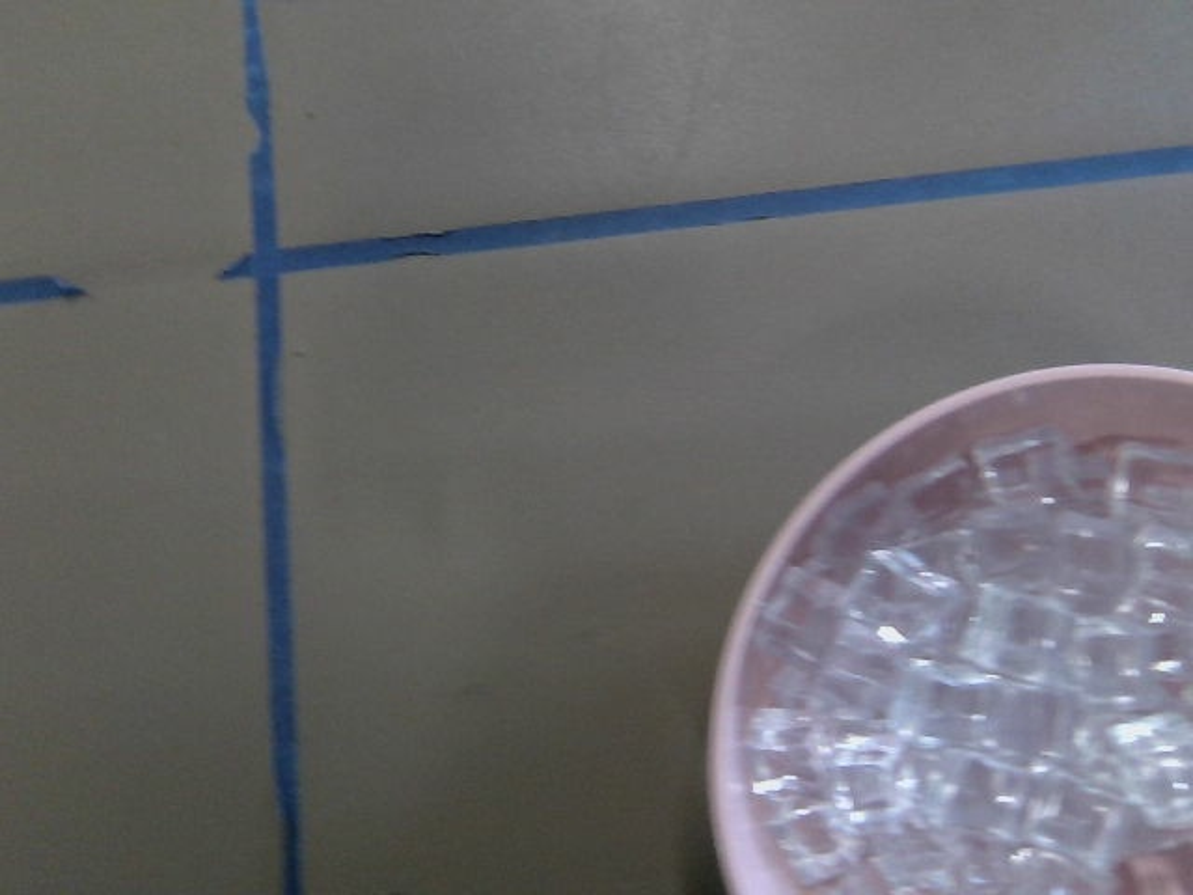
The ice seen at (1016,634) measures three centimetres across.
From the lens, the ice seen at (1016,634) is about twenty-six centimetres away.
